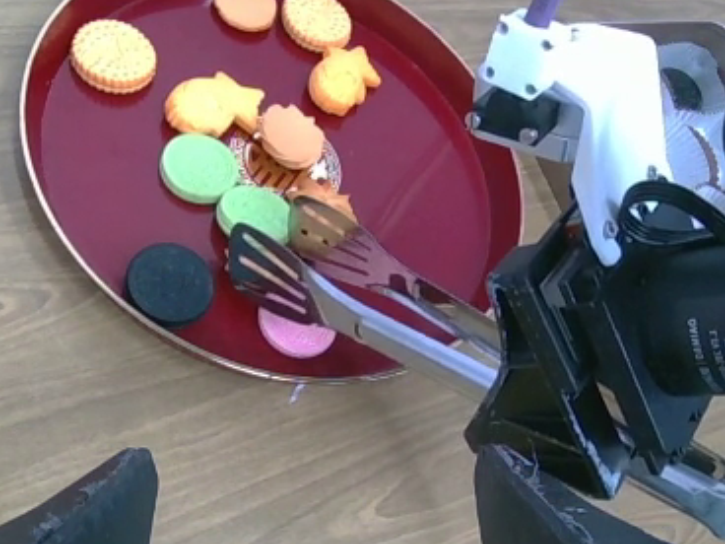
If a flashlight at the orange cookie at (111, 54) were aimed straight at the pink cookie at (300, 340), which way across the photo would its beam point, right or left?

Right

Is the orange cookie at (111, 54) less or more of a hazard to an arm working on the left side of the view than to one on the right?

More

